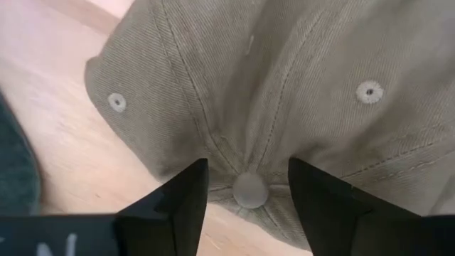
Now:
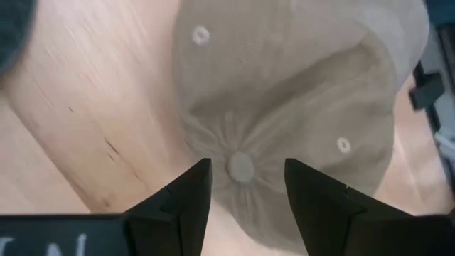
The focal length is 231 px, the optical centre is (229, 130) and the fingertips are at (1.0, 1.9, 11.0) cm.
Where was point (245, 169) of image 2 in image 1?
[255, 192]
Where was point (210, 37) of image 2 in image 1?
[125, 99]
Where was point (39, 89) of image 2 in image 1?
[68, 194]
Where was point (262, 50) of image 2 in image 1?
[174, 76]
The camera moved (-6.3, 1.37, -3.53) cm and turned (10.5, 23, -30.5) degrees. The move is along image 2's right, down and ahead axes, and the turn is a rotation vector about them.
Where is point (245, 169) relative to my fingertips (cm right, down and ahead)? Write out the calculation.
Match in image 1: (255, 192)
Lens distortion: small
Corrected for the turn = (255, 192) rotated by (-10.5, -23, 30.5) degrees = (109, 224)
Disparity in x = 109 − 245 = -136 px
Pixels from centre = 109 − 229 = -120 px
Depth = (focal length × move right − pixels from centre × move ahead) / disparity = (231 × (-6.3) − (-120) × (-3.53)) / (-136) = (-1455.3 − 423.6) / (-136) = -1878.9 / (-136) = 13.8 cm
Right of the camera = (x − centre x) × depth / focal length = (245 − 229) × 13.8 / 231 = 1.0 cm
Down from the camera = (y − centre y) × depth / focal length = (169 − 130) × 13.8 / 231 = 2.3 cm
Offset = (right, down, depth) − fingertips = (1.0, 2.3, 13.8) − (1.0, 1.9, 11.0) = (0.0, 0.4, 2.8) cm
Between the fingers? no
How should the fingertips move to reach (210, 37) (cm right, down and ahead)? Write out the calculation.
Match in image 1: (125, 99)
Lens distortion: small
Corrected for the turn = (125, 99) rotated by (-10.5, -23, 30.5) degrees = (23, 48)
Disparity in x = 23 − 210 = -187 px
Pixels from centre = 23 − 229 = -206 px
Depth = (focal length × move right − pixels from centre × move ahead) / disparity = (231 × (-6.3) − (-206) × (-3.53)) / (-187) = (-1455.3 − 727.18) / (-187) = -2182.48 / (-187) = 11.7 cm
Right of the camera = (x − centre x) × depth / focal length = (210 − 229) × 11.7 / 231 = -1.0 cm
Down from the camera = (y − centre y) × depth / focal length = (37 − 130) × 11.7 / 231 = -4.7 cm
Offset = (right, down, depth) − fingertips = (-1.0, -4.7, 11.7) − (1.0, 1.9, 11.0) = (-2.0, -6.6, 0.7) cm
Between the fingers? no
